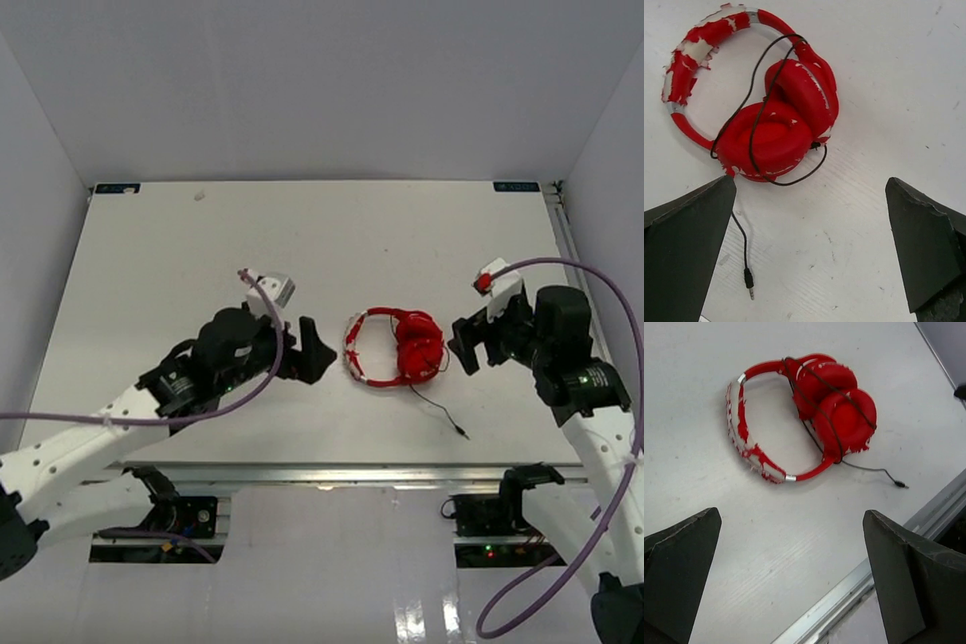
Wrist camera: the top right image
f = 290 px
Tell me if the tool tip is pointed at the headphones at [774, 129] with no more than 5 cm of miss. Write 1 for yes and 0 for no. 0
How far should I advance the hand so its fingertips are level with the headphones at [774, 129]? 11 cm
